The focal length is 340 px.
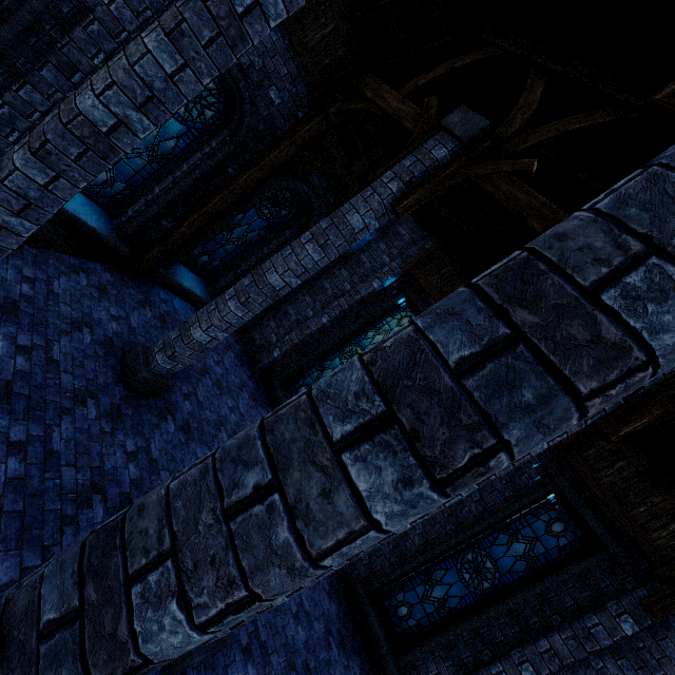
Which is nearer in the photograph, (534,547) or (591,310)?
(591,310)

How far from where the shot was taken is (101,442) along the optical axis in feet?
16.2

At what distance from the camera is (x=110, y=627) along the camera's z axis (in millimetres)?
1052

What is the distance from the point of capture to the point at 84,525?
409cm

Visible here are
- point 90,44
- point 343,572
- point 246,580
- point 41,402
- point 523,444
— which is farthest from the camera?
point 343,572

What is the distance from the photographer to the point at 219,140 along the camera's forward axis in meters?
7.00

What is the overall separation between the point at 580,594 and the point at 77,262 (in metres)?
11.8

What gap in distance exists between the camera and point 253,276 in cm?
575

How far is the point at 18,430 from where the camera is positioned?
13.4 ft

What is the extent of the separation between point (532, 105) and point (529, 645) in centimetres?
934

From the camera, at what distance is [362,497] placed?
92 cm

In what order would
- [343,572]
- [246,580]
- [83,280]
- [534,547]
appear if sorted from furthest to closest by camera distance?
[343,572]
[534,547]
[83,280]
[246,580]

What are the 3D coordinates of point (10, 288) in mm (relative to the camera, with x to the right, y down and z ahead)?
(-4969, -744, 5121)

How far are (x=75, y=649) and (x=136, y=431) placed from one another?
17.0 feet

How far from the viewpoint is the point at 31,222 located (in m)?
3.46

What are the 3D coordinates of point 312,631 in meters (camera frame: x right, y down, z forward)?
(-0.47, 5.54, 6.37)

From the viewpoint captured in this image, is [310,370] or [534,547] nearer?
[534,547]

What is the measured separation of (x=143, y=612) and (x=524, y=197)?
5.47m

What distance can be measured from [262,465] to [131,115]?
368 centimetres

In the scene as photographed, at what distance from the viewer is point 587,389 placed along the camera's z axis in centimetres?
84

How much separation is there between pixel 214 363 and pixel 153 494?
27.6 feet

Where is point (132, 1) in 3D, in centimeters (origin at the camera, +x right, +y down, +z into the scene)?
(-308, -504, 507)

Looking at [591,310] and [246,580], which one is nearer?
[591,310]
